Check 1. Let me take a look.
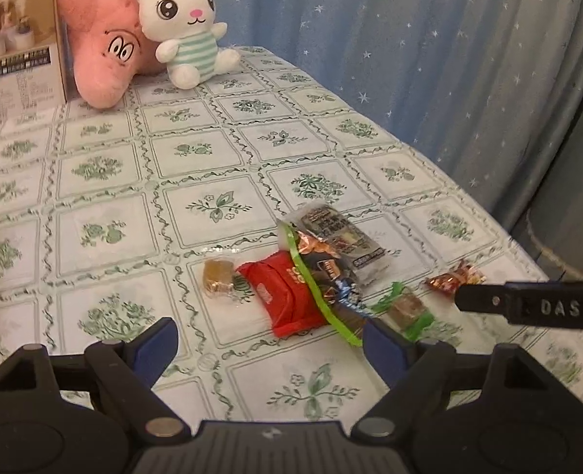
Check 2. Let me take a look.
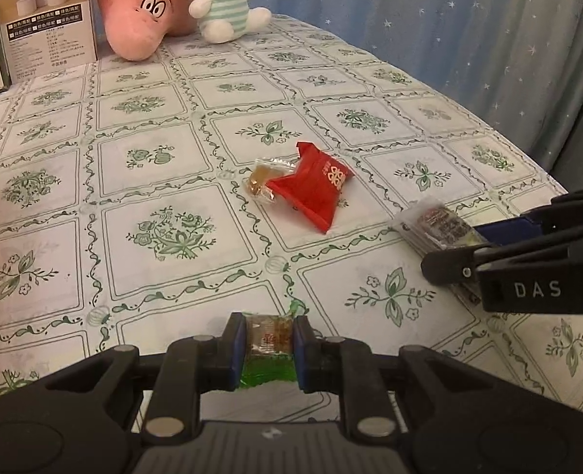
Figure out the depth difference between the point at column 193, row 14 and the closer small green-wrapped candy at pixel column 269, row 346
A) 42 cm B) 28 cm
B)
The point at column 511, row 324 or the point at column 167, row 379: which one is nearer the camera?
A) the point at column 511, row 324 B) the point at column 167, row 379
B)
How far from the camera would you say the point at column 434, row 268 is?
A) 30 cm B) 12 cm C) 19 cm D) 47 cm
C)
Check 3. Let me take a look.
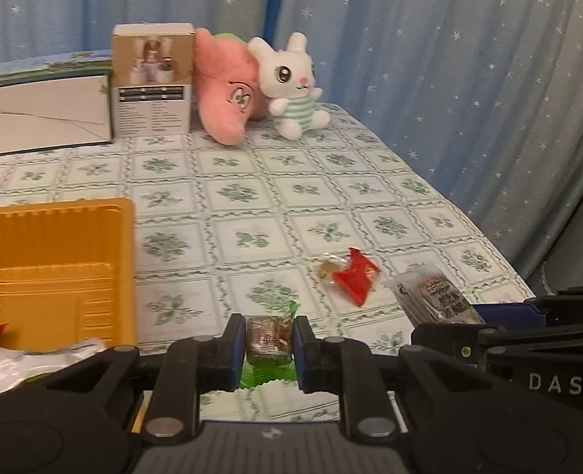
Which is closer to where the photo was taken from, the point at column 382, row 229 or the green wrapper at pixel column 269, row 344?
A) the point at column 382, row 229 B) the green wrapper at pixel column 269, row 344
B)
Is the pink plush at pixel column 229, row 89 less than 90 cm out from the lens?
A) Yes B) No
A)
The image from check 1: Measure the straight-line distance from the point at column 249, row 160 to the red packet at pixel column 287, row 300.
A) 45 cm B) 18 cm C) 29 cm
B)
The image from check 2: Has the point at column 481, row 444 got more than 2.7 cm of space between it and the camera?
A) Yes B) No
A)
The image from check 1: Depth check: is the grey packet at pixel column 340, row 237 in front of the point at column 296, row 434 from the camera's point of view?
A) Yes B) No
B)
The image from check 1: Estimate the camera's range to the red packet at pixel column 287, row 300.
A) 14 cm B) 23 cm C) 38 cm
B)
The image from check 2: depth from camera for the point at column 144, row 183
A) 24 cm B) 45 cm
A)
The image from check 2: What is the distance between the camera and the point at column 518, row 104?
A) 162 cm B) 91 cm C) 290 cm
B)
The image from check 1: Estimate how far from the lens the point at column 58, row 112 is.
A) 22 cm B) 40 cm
B)
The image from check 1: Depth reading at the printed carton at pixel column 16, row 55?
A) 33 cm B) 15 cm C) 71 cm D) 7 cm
A)
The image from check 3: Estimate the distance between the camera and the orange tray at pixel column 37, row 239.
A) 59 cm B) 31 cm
B)
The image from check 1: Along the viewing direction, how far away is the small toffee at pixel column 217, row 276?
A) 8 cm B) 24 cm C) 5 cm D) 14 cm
B)
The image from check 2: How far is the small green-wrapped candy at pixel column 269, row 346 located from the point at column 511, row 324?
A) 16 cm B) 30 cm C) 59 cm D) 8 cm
A)
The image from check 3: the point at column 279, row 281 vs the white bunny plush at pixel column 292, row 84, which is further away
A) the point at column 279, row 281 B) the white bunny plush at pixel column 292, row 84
B)
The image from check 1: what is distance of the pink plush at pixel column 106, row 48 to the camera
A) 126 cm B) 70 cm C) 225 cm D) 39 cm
D)
